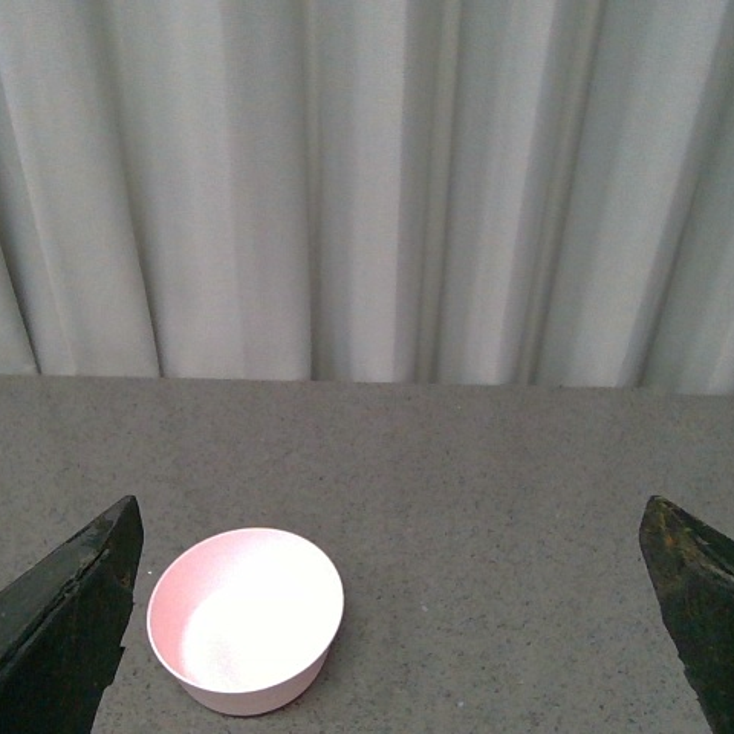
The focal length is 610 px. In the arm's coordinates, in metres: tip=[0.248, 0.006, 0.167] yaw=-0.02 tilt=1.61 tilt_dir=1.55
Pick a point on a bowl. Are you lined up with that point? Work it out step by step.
Bowl: at (245, 620)
Spot straight below the gripper: below the picture
Error right in the picture ≈ -0.074 m
Error up in the picture ≈ 0.215 m
Picture right, in the arm's axes = (cos(yaw), sin(yaw)) = (cos(-0.02), sin(-0.02)) = (1.000, -0.020)
Picture up, in the arm's axes = (-sin(yaw), cos(yaw)) = (0.020, 1.000)
Move = error right × picture right + error up × picture up = -0.074 × (1.000, -0.020) + 0.215 × (0.020, 1.000) = (-0.070, 0.216) m
Target = tip + move = (0.248, 0.006) + (-0.070, 0.216) = (0.178, 0.222) m
Distance to move = √((-0.070)² + 0.216²) = 0.227 m
Lined up (within 0.02 m)? 0.227 ≥ 0.02, so no
